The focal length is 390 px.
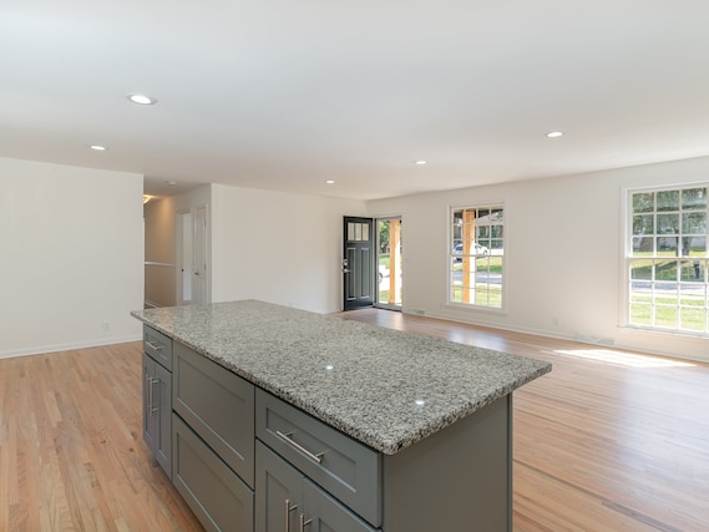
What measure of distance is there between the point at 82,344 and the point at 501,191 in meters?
6.38

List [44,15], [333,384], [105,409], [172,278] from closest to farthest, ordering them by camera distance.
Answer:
1. [333,384]
2. [44,15]
3. [105,409]
4. [172,278]

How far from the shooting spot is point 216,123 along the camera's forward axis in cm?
321

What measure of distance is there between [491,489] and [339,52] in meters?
2.09

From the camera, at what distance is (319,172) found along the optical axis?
5.21m

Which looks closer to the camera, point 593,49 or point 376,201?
point 593,49

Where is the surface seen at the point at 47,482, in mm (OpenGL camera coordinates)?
(-1717, -1215, -2200)

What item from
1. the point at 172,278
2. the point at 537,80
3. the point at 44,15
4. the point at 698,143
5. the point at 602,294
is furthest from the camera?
the point at 172,278

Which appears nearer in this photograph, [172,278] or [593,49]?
[593,49]

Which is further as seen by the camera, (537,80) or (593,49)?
(537,80)

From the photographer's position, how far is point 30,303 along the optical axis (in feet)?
15.6

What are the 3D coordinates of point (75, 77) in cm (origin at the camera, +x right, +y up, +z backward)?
(-168, 113, -236)

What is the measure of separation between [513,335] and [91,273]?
593 cm

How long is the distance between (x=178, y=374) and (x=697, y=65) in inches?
128

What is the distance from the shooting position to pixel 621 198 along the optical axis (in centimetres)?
491

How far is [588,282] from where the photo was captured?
5.25 metres

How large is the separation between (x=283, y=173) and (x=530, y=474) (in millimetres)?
4389

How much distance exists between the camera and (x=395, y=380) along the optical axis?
50.6 inches

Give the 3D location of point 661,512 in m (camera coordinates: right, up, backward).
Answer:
(1.52, -1.22, -1.90)

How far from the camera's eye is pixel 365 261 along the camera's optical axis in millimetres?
8239

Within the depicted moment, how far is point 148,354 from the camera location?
2325 millimetres

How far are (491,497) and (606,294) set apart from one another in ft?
15.6

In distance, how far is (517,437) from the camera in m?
2.68
